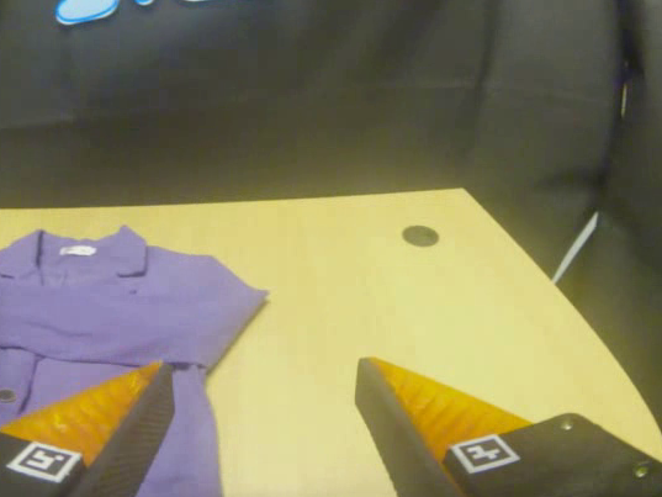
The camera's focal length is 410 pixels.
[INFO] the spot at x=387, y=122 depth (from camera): 0.58 m
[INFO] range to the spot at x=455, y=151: 0.63 m
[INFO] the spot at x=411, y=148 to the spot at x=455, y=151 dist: 0.08 m
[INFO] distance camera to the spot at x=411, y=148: 0.61 m
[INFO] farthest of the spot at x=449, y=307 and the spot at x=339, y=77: the spot at x=339, y=77
